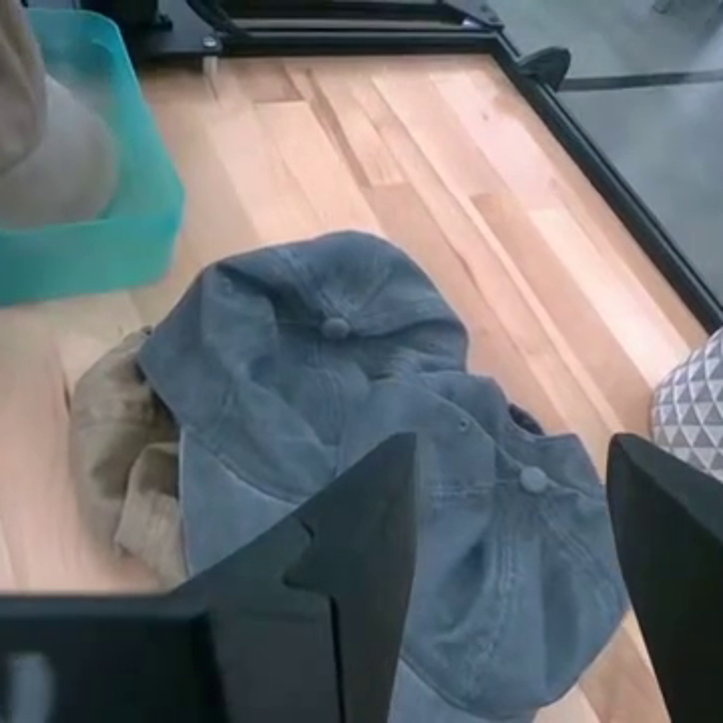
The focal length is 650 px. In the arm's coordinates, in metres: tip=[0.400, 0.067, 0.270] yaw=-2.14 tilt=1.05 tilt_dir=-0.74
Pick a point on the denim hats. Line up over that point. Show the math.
Denim hats: at (404, 404)
Spot straight below the gripper: below the image
Error right in the image ~ 0.014 m
Error up in the image ~ 0.131 m
Image right, in the arm's axes = (cos(yaw), sin(yaw)) = (cos(-2.14), sin(-2.14)) = (-0.539, -0.842)
Image up, in the arm's axes = (-sin(yaw), cos(yaw)) = (0.842, -0.539)
Move = error right * image right + error up * image up = 0.014 * (-0.539, -0.842) + 0.131 * (0.842, -0.539) = (0.103, -0.082) m
New position = tip + move = (0.400, 0.067) + (0.103, -0.082) = (0.503, -0.015) m
Distance to move = sqrt(0.103**2 + (-0.082)**2) = 0.132 m
Lined up before the move (within 0.02 m)? 0.132 >= 0.02, so no
